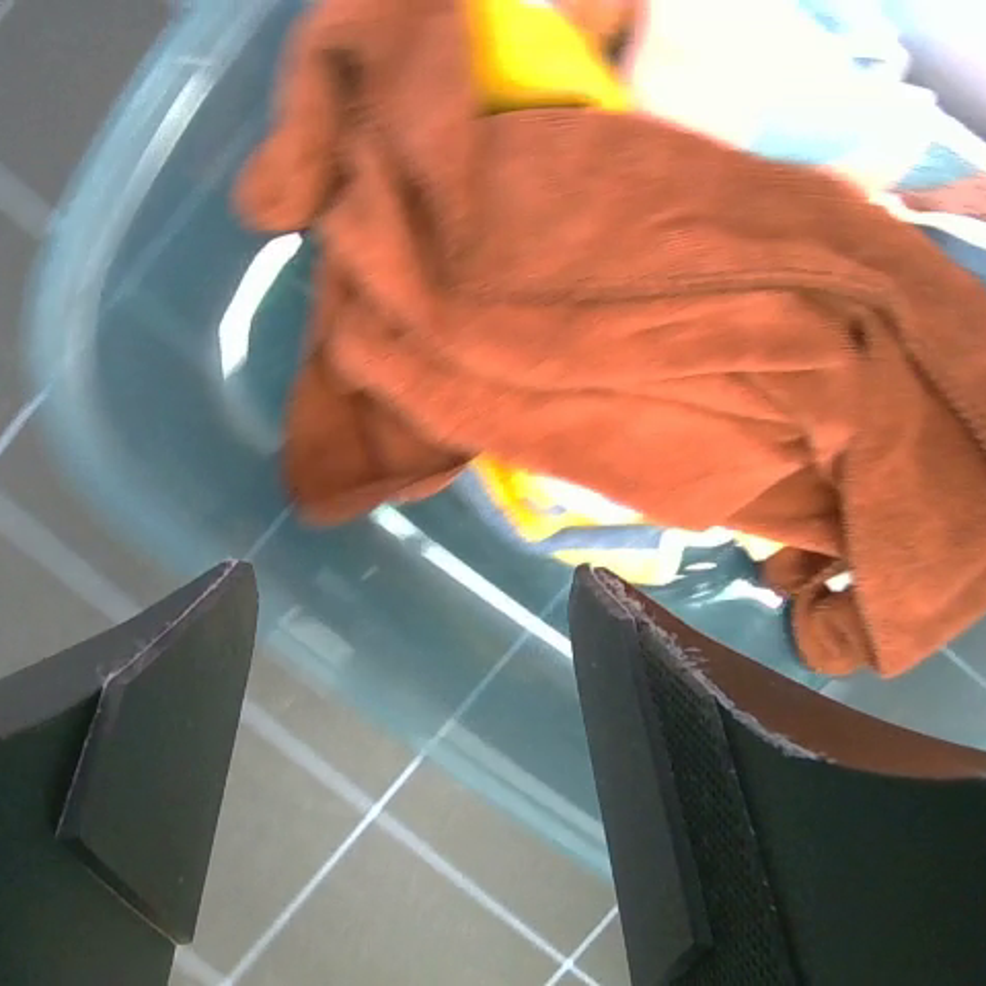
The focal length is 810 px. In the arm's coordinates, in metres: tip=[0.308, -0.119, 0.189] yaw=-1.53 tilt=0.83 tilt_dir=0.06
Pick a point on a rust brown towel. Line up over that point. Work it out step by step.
Rust brown towel: pixel (656, 317)
Where the gripper would land: (425, 516)
Gap right in the picture ≈ 0.067 m
Gap up in the picture ≈ 0.064 m
Picture right, in the arm's axes = (cos(yaw), sin(yaw)) = (cos(-1.53), sin(-1.53)) = (0.041, -0.999)
Picture up, in the arm's axes = (-sin(yaw), cos(yaw)) = (0.999, 0.041)
Move = gap right · picture right + gap up · picture up = 0.067 · (0.041, -0.999) + 0.064 · (0.999, 0.041) = (0.067, -0.064) m
New position = tip + move = (0.308, -0.119) + (0.067, -0.064) = (0.375, -0.183) m
Distance to move = √(0.067² + (-0.064)²) = 0.093 m
Lined up before moving (within 0.02 m)? 0.093 ≥ 0.02, so no
